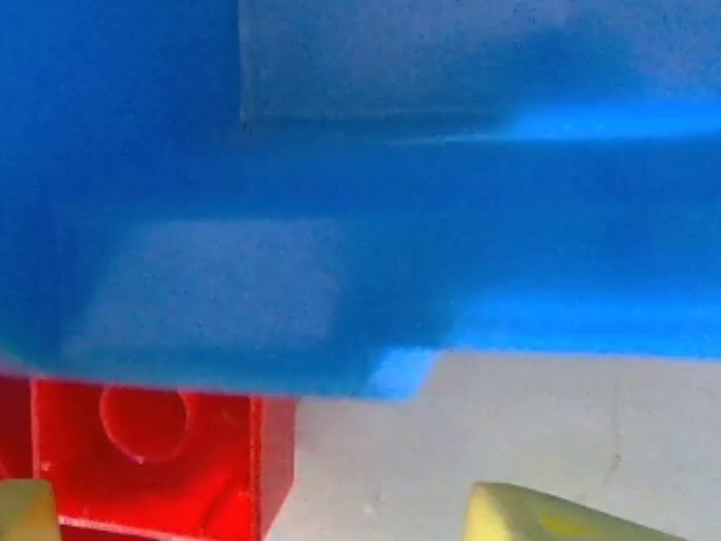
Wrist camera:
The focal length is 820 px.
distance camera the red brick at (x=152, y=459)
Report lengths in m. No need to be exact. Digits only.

0.10

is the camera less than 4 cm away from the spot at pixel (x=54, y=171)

No

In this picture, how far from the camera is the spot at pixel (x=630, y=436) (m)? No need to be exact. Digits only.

0.12

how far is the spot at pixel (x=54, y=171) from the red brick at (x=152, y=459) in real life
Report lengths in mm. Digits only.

51

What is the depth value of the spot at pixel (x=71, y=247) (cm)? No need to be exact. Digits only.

6

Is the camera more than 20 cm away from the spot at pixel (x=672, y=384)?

No

